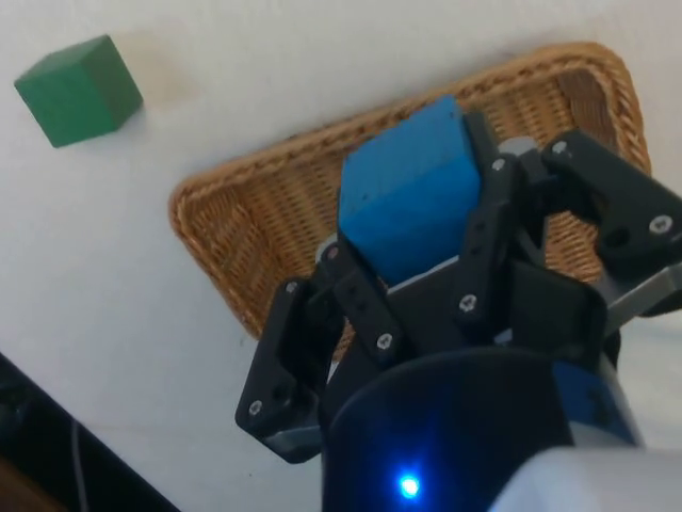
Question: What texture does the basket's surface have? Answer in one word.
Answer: Woven

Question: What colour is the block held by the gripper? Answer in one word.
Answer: Blue

Question: I need to know: is the basket at (256, 229) over 1000 millimetres from the camera?
Answer: No.

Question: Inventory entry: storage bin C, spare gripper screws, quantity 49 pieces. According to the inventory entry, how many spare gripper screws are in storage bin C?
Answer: Storage bin C holds 49 spare gripper screws.

Question: Which has the lower depth value, the spot at pixel (175, 461) or the spot at pixel (290, 64)?
Answer: The spot at pixel (290, 64).

Question: I'm wondering how far the basket at (256, 229) is from the spot at pixel (586, 107). Measure in millimetres. A rough figure will do.
Answer: About 247 millimetres.

Question: Judge whether the spot at pixel (330, 89) lies more than 900 millimetres away from the camera.
Answer: No.

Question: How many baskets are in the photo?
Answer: There is one basket.

